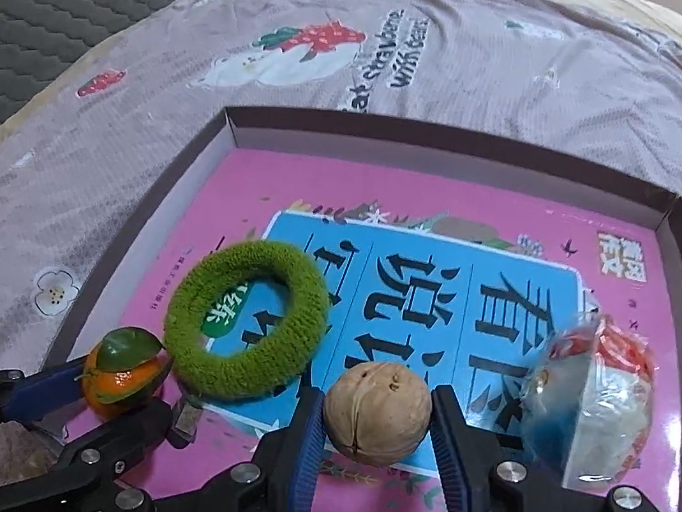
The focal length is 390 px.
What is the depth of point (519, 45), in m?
0.337
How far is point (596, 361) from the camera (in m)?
0.109
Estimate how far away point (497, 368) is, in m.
0.160
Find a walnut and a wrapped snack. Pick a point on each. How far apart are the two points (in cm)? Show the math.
Walnut: pixel (378, 416), depth ≈ 10.3 cm
Wrapped snack: pixel (601, 413), depth ≈ 10.1 cm
Gap in the image plane ≈ 6.7 cm
Depth gap = 10.3 − 10.1 = 0.2 cm
Total distance = √(gap in the image plane² + depth gap²) = √(6.7² + 0.2²) = 6.7 cm
